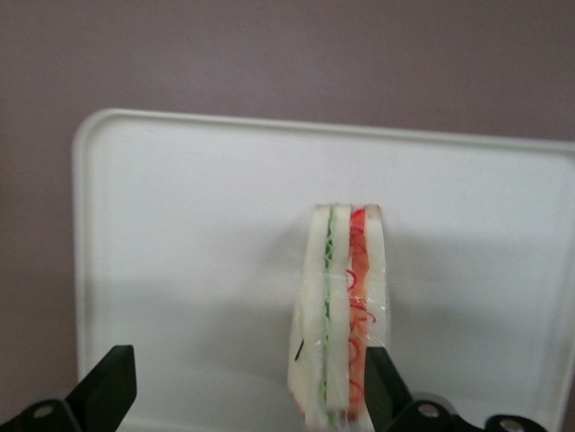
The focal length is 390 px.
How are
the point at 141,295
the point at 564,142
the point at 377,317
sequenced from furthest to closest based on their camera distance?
1. the point at 141,295
2. the point at 564,142
3. the point at 377,317

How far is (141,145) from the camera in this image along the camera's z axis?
28.9 centimetres

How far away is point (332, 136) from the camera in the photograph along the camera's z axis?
0.914 ft

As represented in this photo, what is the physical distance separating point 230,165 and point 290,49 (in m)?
0.091

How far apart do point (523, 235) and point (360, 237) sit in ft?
0.404

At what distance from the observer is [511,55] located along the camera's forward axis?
0.867 ft

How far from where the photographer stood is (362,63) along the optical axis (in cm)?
27.1

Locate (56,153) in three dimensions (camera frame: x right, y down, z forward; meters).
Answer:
(-0.177, -0.048, 0.297)

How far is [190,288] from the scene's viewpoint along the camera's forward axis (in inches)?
11.92

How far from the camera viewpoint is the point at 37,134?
29.5 cm

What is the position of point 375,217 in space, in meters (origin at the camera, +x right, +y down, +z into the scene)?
(0.060, 0.001, 0.268)

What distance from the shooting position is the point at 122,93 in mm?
287

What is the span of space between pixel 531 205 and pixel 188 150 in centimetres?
24.8

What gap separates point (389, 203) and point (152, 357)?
0.737 feet

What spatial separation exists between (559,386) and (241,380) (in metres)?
0.243

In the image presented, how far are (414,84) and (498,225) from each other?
116 mm

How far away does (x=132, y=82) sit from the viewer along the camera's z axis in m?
0.285

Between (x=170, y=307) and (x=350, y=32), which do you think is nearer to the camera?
(x=350, y=32)

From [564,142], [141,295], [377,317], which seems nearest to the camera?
[377,317]

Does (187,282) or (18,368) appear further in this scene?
(18,368)

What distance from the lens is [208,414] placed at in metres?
0.317

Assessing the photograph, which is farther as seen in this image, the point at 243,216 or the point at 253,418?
the point at 253,418

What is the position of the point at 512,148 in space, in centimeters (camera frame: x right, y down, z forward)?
(15.5, -4.6, 27.1)
